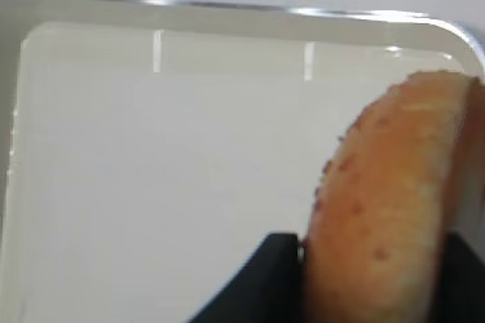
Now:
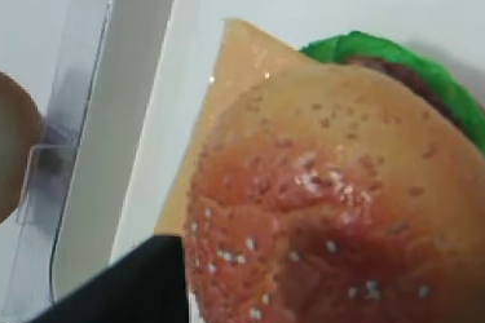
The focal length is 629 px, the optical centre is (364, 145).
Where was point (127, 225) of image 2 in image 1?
out of view
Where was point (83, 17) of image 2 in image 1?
out of view
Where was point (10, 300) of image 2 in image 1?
out of view
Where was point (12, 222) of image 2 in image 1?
out of view
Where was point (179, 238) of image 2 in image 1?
on the gripper
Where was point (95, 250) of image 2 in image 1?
out of view
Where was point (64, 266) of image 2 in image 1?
out of view
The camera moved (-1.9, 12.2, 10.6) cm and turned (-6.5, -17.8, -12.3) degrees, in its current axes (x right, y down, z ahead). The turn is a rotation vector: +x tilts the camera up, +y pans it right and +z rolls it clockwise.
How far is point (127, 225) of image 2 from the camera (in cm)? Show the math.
Same point in image 1: out of view, so can't triangulate
Depth ≈ 30.4 cm
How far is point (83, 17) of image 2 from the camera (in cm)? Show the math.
Same point in image 1: out of view, so can't triangulate
Depth ≈ 27.9 cm
